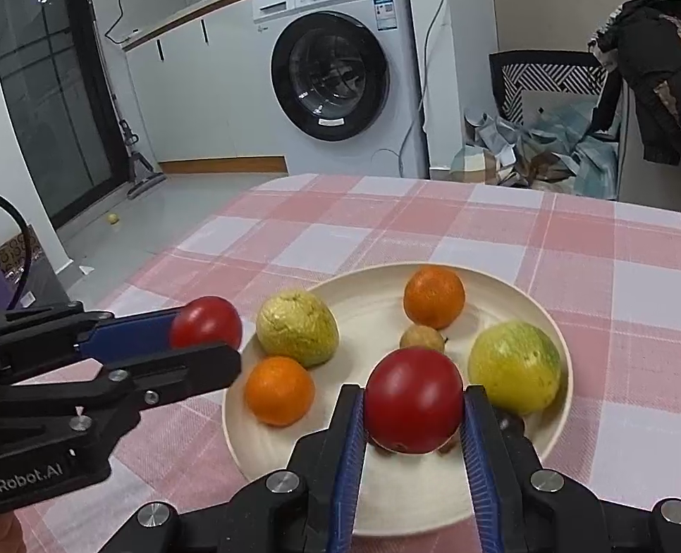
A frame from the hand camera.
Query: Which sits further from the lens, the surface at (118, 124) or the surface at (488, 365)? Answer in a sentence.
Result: For the surface at (488, 365) versus the surface at (118, 124), the deeper object is the surface at (118, 124).
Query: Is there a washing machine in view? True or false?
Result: True
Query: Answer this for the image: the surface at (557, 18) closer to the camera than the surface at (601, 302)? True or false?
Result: False
